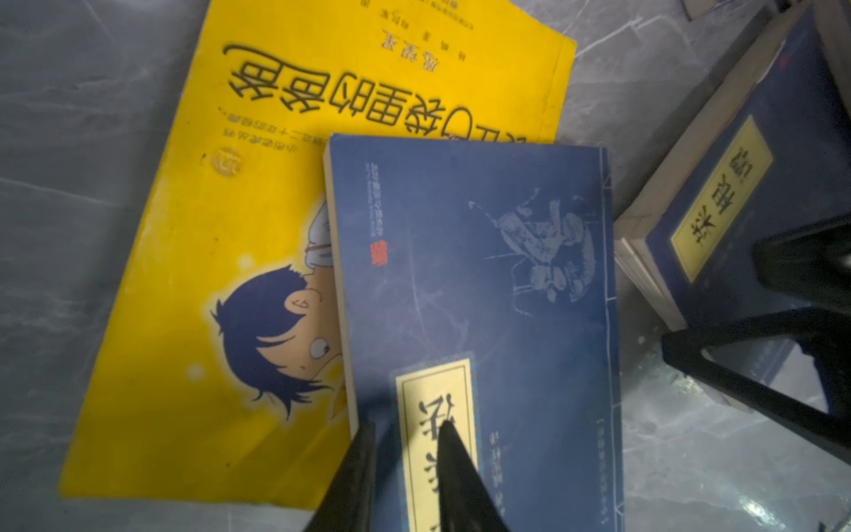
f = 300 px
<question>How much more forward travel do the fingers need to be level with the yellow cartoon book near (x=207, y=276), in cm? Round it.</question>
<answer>3 cm.</answer>
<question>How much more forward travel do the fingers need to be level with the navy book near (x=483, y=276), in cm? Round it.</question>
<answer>4 cm.</answer>
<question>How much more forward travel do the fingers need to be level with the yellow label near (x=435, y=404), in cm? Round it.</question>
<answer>1 cm.</answer>
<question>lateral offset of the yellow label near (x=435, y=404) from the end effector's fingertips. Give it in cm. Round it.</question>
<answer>Right by 1 cm.</answer>
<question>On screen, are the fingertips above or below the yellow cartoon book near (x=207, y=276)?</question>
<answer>Below.</answer>
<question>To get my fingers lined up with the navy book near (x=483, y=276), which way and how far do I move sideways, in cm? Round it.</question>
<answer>Right by 3 cm.</answer>
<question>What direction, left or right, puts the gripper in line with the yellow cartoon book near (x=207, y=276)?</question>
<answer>Left.</answer>
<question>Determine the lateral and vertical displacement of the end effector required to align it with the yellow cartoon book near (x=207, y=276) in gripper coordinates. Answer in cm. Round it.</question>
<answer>Left by 7 cm; up by 4 cm.</answer>
